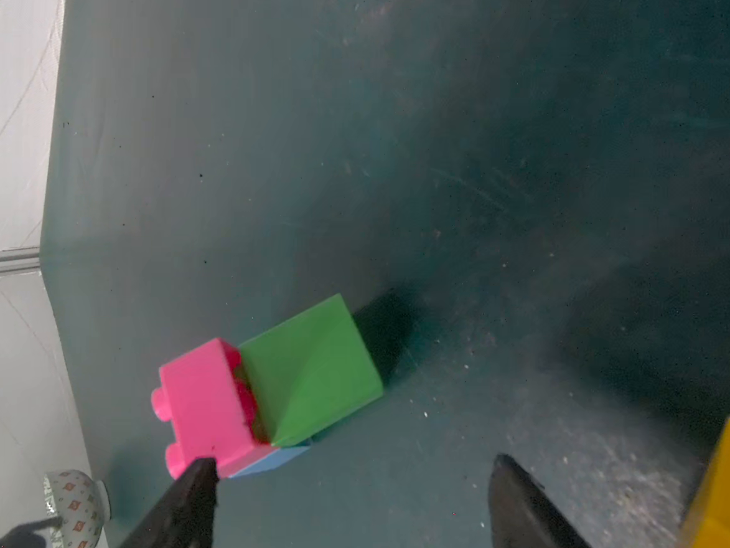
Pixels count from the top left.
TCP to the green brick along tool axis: 4 centimeters
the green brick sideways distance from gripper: left by 1 centimeter
